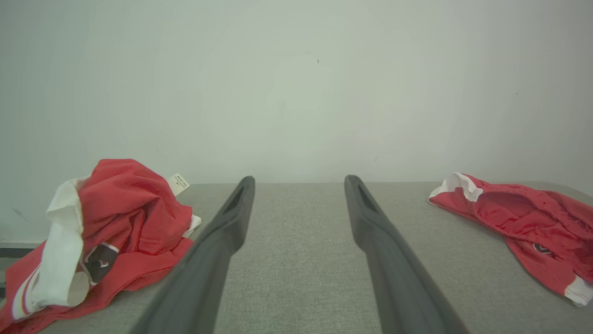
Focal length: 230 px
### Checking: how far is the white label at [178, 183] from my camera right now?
13 inches

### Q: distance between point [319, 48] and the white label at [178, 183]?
17 inches

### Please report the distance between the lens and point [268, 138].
23 inches

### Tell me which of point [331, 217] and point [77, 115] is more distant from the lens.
point [77, 115]

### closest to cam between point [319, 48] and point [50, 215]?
point [50, 215]

